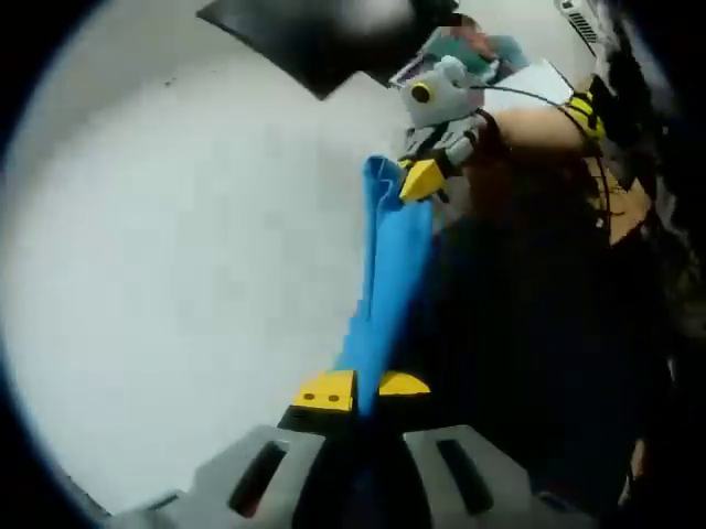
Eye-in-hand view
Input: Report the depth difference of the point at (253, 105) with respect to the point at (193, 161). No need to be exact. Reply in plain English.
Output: The gap is 29 centimeters.
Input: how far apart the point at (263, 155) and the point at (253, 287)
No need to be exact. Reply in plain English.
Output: Just about 58 centimeters.
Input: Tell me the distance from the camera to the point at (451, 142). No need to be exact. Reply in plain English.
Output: About 20 centimeters from the camera.
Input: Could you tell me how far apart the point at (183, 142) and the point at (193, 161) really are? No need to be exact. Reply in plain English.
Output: About 14 centimeters apart.
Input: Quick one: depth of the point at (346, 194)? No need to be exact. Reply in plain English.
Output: 103 centimeters from the camera.
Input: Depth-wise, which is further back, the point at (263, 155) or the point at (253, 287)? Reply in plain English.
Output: The point at (263, 155) is further away.
